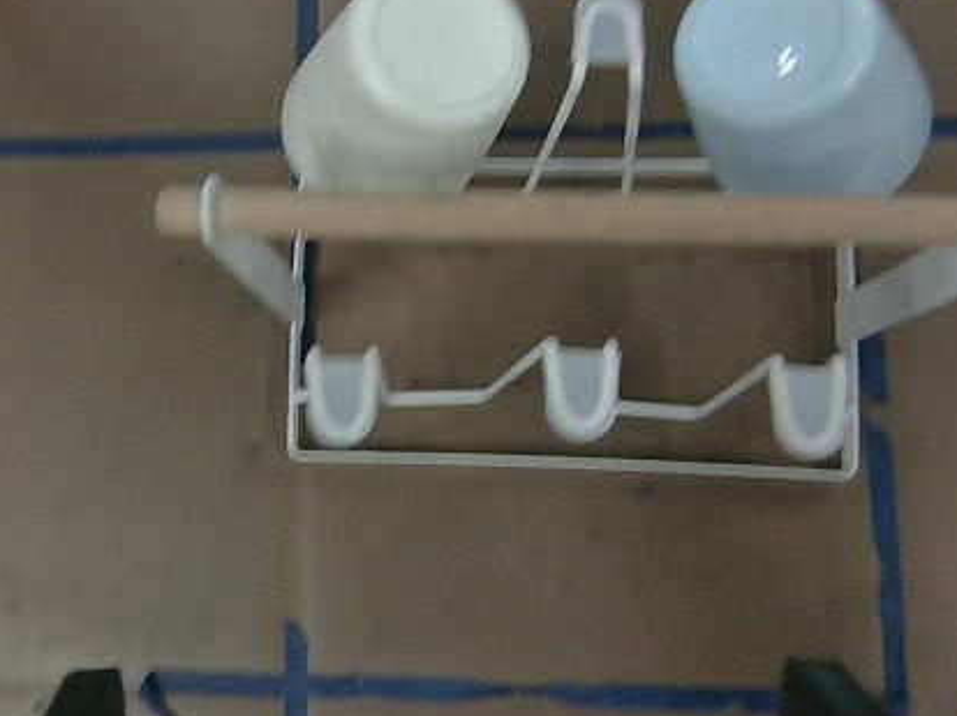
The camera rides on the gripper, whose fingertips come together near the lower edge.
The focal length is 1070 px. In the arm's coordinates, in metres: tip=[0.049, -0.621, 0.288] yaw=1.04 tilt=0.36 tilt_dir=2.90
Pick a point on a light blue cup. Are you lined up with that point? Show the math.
Light blue cup: pixel (803, 81)
Where the gripper would land: (480, 620)
Offset right in the image ≈ 0.107 m
Offset up in the image ≈ 0.160 m
Image right, in the arm's axes = (cos(yaw), sin(yaw)) = (cos(1.04), sin(1.04)) = (0.506, 0.862)
Image up, in the arm's axes = (-sin(yaw), cos(yaw)) = (-0.862, 0.506)
Move = offset right × image right + offset up × image up = 0.107 × (0.506, 0.862) + 0.160 × (-0.862, 0.506) = (-0.084, 0.173) m
Goal = tip + move = (0.049, -0.621) + (-0.084, 0.173) = (-0.035, -0.448) m
Distance to move = √((-0.084)² + 0.173²) = 0.192 m
Lined up (within 0.02 m)? 0.192 ≥ 0.02, so no
